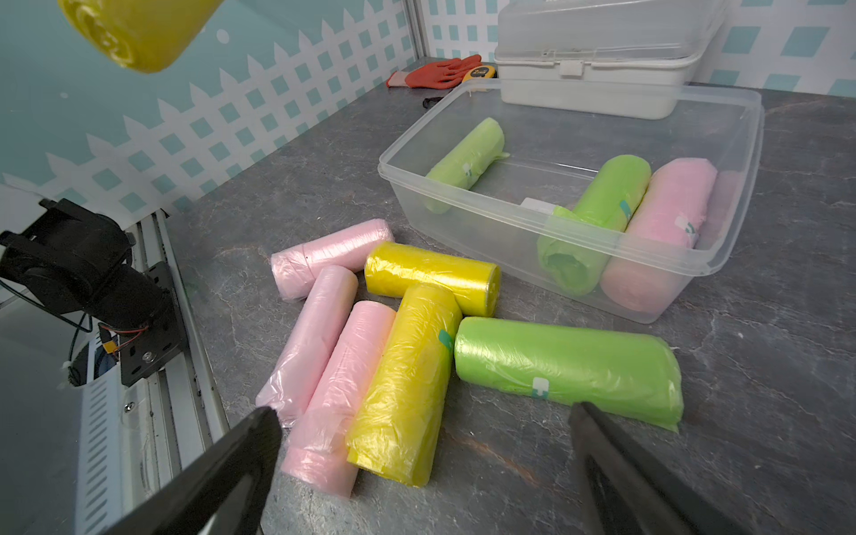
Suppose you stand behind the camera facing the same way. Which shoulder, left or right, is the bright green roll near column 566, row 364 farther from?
left
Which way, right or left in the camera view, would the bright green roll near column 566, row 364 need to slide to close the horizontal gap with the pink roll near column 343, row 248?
left
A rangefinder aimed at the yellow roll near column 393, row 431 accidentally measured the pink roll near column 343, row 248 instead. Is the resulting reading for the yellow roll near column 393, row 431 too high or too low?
too high
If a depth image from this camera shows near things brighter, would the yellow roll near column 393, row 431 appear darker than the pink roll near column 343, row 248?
no
